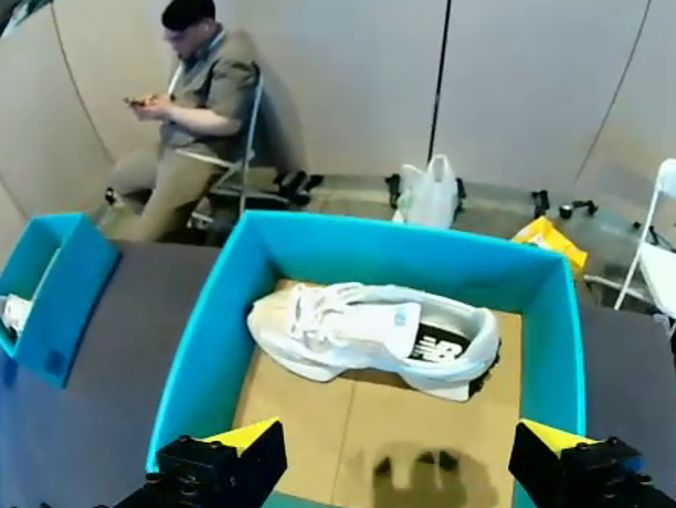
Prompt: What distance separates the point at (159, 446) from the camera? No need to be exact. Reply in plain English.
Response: In camera coordinates, the point at (159, 446) has a depth of 22cm.

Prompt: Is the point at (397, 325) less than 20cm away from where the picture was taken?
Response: no

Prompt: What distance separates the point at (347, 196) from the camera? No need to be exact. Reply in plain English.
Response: The depth of the point at (347, 196) is 177cm.

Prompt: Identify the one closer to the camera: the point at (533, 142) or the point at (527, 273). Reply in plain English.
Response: Of the point at (527, 273) and the point at (533, 142), the one nearer the lens is the point at (527, 273).

